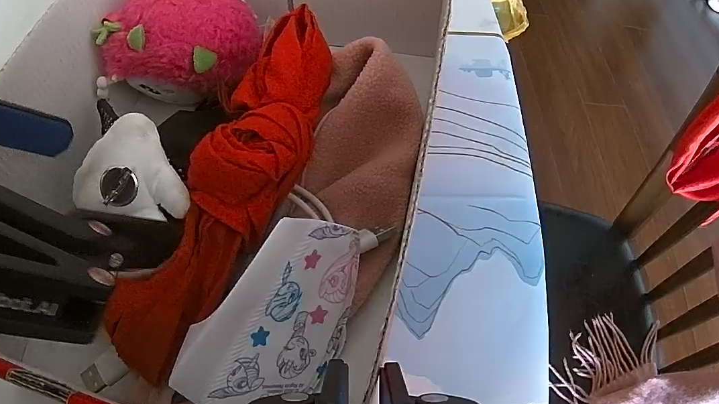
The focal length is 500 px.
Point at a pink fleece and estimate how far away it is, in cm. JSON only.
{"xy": [373, 114], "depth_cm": 24.2}
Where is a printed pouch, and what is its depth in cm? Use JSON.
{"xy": [287, 315], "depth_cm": 19.4}
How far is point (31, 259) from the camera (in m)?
0.100
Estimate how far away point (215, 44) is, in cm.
24.5
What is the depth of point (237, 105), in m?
0.230
